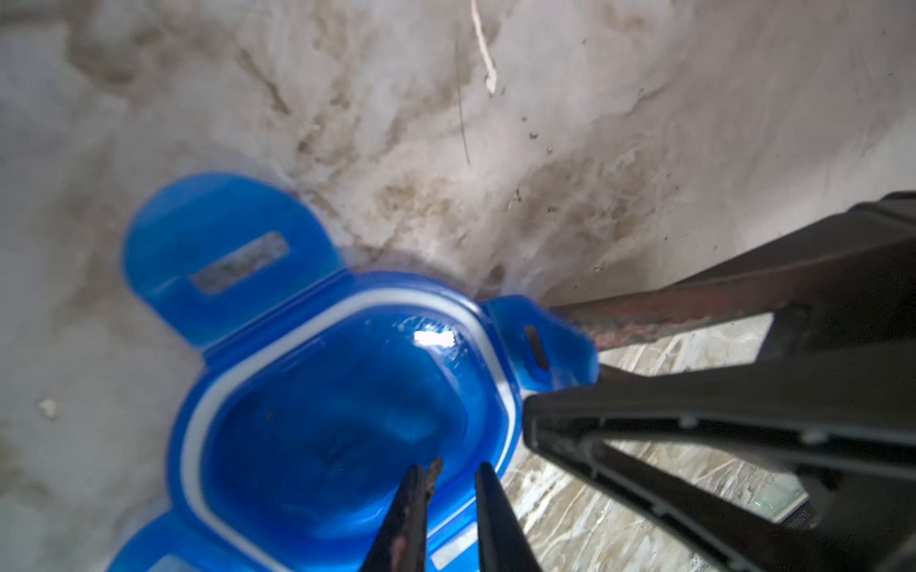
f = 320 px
Robot, is the blue four-tab lid seen at (x=336, y=421) under 2.8cm from your finger tips? Return a boolean.
Answer: false
